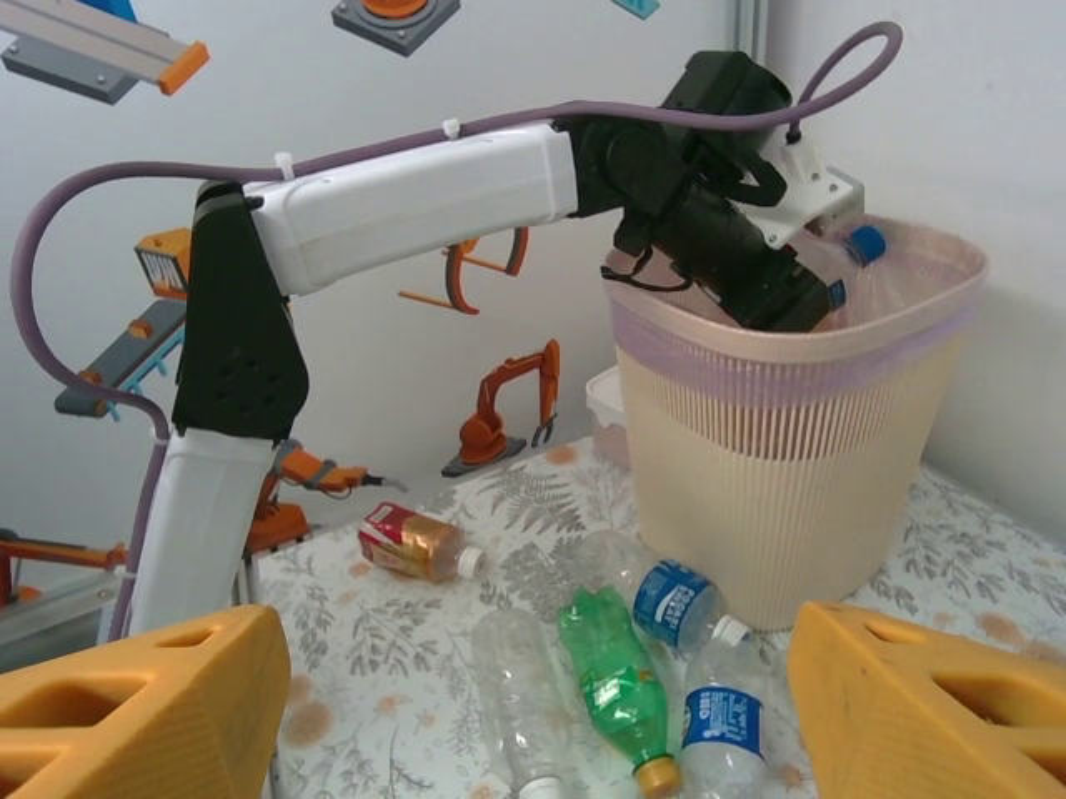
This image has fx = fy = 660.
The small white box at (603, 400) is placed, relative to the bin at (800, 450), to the left in this shot.
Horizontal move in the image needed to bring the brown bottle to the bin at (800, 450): right.
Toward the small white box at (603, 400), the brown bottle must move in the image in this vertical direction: up.
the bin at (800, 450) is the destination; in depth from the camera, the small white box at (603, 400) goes closer
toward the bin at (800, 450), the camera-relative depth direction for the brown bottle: closer
